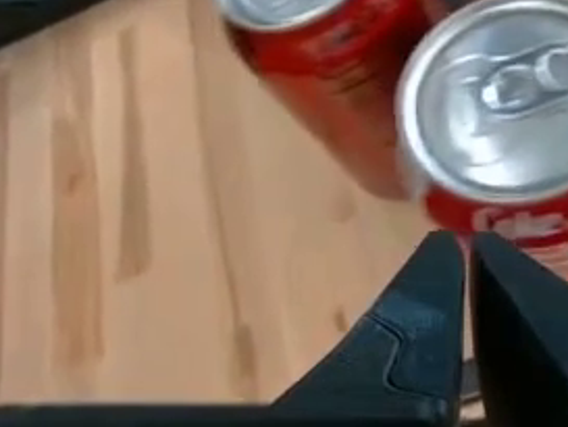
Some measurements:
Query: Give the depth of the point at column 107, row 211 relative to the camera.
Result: 55.7 cm.
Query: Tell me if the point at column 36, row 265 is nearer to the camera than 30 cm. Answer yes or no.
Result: No.
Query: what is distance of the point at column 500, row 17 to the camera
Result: 15.1 cm or so.
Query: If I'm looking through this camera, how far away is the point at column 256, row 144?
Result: I'd say 51.4 cm.
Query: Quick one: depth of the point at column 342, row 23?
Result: Roughly 17.9 cm from the viewpoint.
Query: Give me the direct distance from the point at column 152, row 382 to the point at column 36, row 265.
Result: Looks like 15.1 cm.
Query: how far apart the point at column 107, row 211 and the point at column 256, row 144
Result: 13.1 cm or so.
